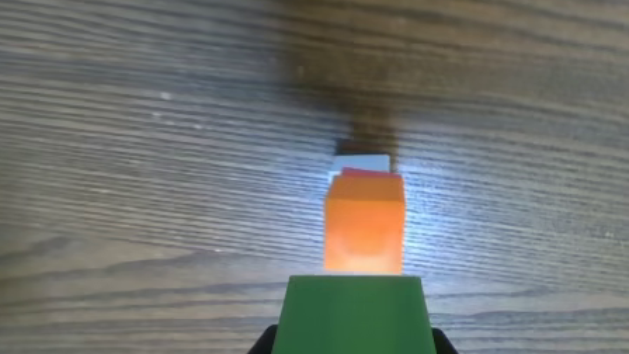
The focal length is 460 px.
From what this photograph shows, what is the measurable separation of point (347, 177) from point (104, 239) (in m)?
0.151

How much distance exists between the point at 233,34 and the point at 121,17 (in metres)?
0.051

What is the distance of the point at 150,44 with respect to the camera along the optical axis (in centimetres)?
21.9

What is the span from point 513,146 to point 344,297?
0.151 m

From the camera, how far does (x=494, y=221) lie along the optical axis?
218 millimetres

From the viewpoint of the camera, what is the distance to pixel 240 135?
22.5 cm

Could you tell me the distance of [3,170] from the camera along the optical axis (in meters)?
0.248

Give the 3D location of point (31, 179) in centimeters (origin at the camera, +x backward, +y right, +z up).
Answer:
(-24.7, -14.4, -0.2)

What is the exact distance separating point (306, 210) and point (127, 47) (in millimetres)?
111

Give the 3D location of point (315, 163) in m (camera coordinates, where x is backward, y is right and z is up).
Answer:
(-0.223, 0.001, 0.006)

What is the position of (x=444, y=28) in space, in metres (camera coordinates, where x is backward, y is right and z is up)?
(-0.199, 0.056, 0.064)

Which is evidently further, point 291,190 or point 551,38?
point 291,190

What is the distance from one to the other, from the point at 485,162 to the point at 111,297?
0.699ft

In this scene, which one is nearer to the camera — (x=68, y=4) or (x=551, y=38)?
(x=551, y=38)

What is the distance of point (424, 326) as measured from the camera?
0.081 m

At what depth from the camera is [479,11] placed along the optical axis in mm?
195

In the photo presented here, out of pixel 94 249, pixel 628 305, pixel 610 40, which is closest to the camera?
pixel 610 40

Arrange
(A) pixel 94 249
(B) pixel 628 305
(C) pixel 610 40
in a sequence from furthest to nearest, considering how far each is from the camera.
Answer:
(A) pixel 94 249
(B) pixel 628 305
(C) pixel 610 40

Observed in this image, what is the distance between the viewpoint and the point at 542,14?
0.191 meters

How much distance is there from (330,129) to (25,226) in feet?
0.566

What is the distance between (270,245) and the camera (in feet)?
0.783

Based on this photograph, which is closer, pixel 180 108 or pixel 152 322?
pixel 180 108

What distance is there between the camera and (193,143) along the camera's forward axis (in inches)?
9.02
